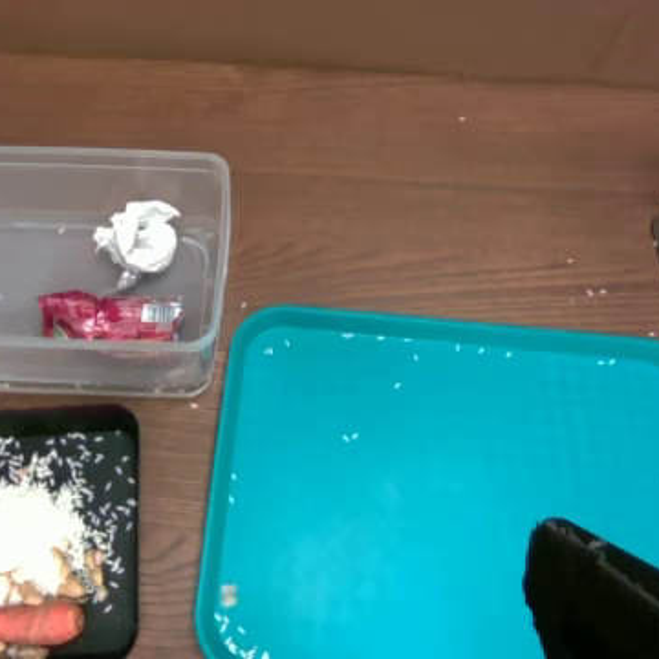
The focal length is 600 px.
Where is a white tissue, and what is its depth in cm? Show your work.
Location: (140, 238)
Edges: (127, 208), (158, 272)
Span in the image = sqrt((158 - 127)^2 + (272 - 208)^2) = 71 px
True span ≈ 6.3 cm
Distance from the camera = focal length * true span / span in the image = 600 * 6.3 / 71 = 53.2 cm
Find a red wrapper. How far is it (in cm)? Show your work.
Location: (83, 317)
Edges: (43, 312), (178, 323)
Span in the image = sqrt((178 - 43)^2 + (323 - 312)^2) = 135 px
True span ≈ 11.5 cm
Distance from the camera = focal length * true span / span in the image = 600 * 11.5 / 135 = 51.1 cm
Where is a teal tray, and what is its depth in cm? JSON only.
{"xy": [423, 432], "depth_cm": 49.6}
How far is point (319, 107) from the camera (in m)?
0.672
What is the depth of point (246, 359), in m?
0.527
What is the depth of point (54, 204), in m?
0.565
